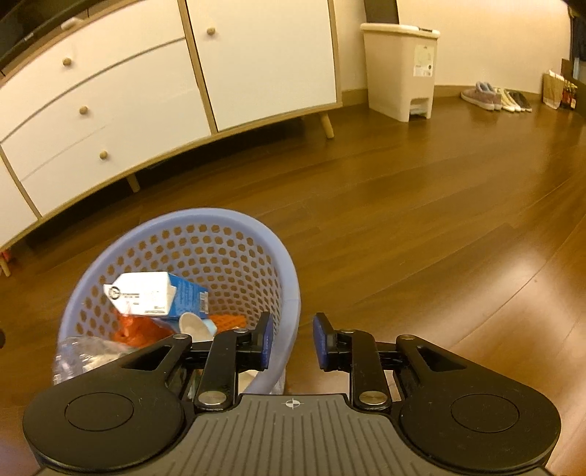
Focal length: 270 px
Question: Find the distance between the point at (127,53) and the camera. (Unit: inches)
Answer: ~16.6 inches

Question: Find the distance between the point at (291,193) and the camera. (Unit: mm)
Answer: ~646 millimetres

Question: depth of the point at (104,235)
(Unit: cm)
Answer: ~62.3 centimetres

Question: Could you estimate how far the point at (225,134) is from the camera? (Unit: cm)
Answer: ~68.8 centimetres

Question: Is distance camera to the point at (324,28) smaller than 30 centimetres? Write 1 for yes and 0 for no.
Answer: 0

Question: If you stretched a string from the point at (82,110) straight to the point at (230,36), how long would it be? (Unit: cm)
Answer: ~41.9 centimetres

